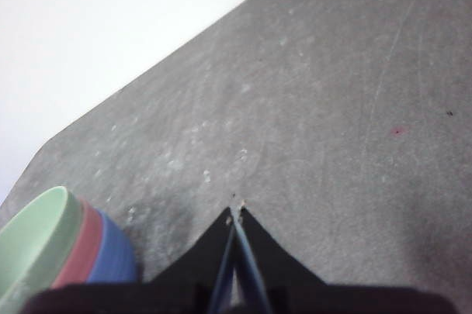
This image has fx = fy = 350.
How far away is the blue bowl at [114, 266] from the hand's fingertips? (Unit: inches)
Approximately 7.7 in.

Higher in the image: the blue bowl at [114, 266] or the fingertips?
The fingertips are higher in the image.

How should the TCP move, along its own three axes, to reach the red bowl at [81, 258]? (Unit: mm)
In gripper coordinates, the offset from the fingertips to the red bowl at [81, 258] is 117 mm to the left, 104 mm down and 105 mm forward.

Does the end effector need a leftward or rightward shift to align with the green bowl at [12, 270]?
For the green bowl at [12, 270], it's left.

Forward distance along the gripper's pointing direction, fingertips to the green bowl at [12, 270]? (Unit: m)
0.172 m ahead.

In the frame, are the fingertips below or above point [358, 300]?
The fingertips appear above point [358, 300] in the frame.

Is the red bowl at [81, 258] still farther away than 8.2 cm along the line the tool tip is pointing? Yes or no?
yes

